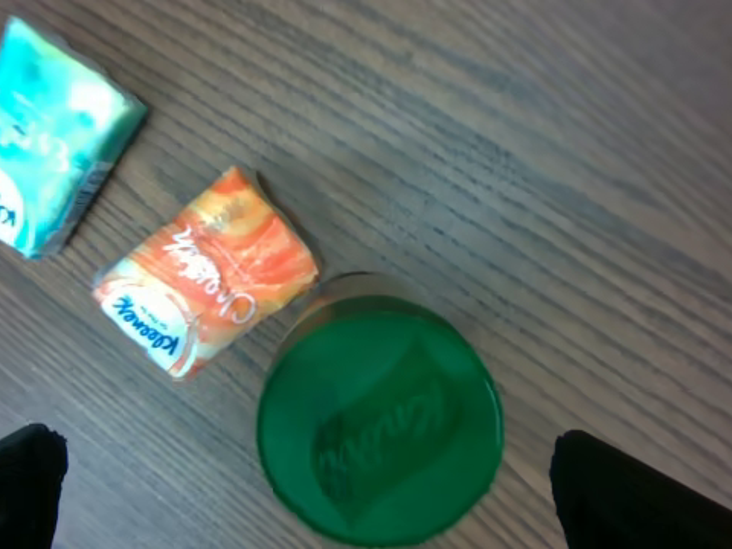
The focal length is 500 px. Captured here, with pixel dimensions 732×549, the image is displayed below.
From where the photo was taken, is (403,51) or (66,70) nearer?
(66,70)

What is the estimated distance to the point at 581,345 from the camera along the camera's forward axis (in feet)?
0.712

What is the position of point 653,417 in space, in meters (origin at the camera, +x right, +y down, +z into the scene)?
(0.121, 0.061, 0.222)

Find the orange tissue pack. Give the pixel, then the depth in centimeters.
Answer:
[208, 290], 17.7 centimeters

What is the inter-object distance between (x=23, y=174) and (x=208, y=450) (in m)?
0.135

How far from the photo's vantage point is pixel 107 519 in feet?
0.704

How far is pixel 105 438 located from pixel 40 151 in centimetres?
12.6

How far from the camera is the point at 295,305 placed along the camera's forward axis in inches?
8.23

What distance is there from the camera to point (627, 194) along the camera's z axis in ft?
0.694

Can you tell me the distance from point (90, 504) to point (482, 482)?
183mm

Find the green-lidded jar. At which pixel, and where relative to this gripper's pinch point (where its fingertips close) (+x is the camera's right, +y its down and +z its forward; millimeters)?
(378, 415), offset (13, 2, 35)

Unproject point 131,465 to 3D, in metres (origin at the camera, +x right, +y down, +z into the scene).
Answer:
(-0.105, 0.086, 0.213)

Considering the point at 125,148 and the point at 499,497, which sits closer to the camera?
the point at 125,148

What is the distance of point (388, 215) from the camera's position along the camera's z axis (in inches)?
8.16

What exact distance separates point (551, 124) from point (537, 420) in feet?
0.406

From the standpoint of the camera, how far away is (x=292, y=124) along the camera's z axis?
0.201 m

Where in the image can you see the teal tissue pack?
(40, 138)

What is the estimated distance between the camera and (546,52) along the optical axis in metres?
0.204

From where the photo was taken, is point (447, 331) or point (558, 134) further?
point (558, 134)

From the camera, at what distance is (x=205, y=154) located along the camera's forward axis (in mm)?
200
